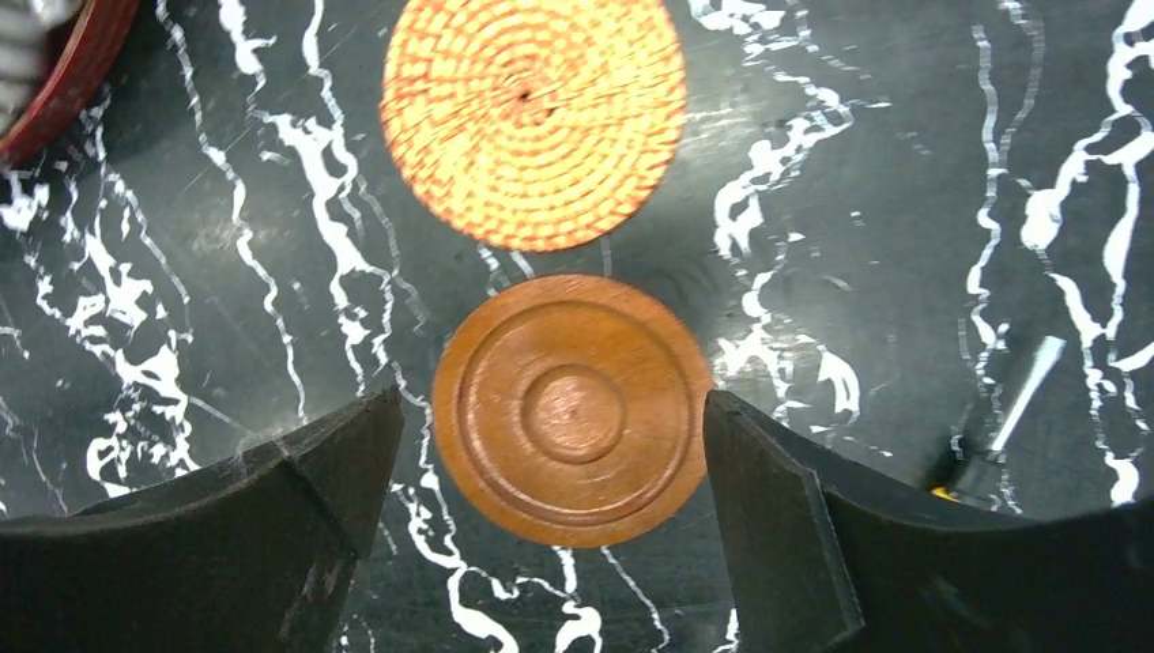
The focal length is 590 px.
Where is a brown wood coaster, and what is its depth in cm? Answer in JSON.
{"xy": [570, 387], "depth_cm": 22.6}
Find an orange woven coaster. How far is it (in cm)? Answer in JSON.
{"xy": [535, 101], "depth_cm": 20.7}
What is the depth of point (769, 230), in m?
0.215
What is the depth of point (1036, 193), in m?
0.205
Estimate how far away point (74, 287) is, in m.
0.242
